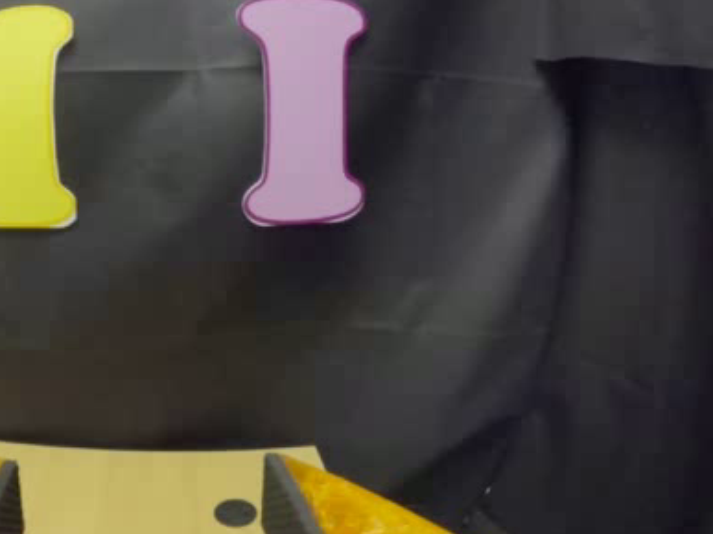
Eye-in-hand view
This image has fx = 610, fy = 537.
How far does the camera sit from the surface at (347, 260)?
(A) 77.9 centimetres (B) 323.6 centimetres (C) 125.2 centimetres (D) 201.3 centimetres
(A) 77.9 centimetres
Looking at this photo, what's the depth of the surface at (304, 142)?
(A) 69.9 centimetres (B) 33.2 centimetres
(A) 69.9 centimetres
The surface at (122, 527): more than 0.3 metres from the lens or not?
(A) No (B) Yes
(B) Yes
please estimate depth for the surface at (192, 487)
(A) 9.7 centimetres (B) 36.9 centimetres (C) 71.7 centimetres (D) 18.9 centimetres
(C) 71.7 centimetres
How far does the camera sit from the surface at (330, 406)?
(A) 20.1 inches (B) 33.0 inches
(B) 33.0 inches
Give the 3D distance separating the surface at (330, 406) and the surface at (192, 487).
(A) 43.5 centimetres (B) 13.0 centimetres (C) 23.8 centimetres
(C) 23.8 centimetres
